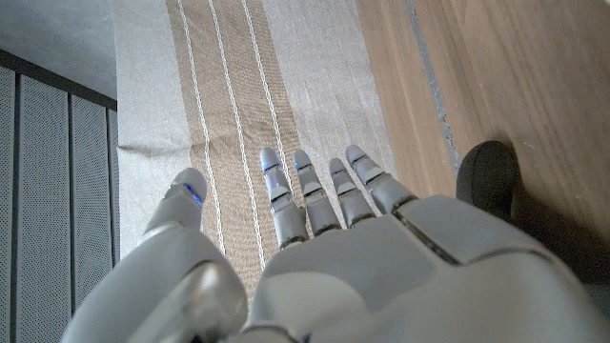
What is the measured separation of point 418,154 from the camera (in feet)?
1.21

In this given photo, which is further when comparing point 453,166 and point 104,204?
point 104,204

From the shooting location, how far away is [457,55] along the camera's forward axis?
219mm

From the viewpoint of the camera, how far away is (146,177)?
64.7 centimetres

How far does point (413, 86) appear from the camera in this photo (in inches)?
13.21

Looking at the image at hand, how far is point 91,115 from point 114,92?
20.1cm

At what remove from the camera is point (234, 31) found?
661 millimetres

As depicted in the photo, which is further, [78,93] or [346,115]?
[78,93]

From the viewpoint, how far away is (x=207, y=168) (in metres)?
0.61

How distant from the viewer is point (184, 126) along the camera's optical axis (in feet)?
2.15

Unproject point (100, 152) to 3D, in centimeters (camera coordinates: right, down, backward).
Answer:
(-120.0, -13.1, -127.6)

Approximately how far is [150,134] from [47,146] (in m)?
0.86

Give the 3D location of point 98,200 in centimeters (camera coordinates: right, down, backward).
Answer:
(-114.0, 12.4, -120.1)

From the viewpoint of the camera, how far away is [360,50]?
1.892ft

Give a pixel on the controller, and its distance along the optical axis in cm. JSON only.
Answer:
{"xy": [488, 178], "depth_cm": 17.3}

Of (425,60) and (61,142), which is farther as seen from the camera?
(61,142)

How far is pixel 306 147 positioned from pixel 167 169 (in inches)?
16.57

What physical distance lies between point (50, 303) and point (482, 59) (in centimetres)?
160.0
